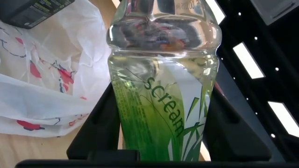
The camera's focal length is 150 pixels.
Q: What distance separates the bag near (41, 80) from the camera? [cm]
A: About 24 cm from the camera.
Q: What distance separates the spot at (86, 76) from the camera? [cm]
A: About 33 cm from the camera.
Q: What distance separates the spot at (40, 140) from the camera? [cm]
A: About 18 cm from the camera.
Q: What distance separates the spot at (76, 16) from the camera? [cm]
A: About 33 cm from the camera.
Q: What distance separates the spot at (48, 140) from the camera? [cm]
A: About 19 cm from the camera.
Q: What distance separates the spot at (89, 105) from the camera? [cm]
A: About 23 cm from the camera.
